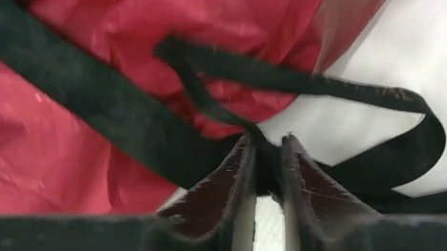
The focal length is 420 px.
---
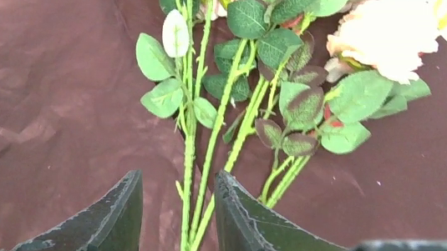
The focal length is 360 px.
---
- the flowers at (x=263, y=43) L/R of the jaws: right
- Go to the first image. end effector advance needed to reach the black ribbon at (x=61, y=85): 4 centimetres
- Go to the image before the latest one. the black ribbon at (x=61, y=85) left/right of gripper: left
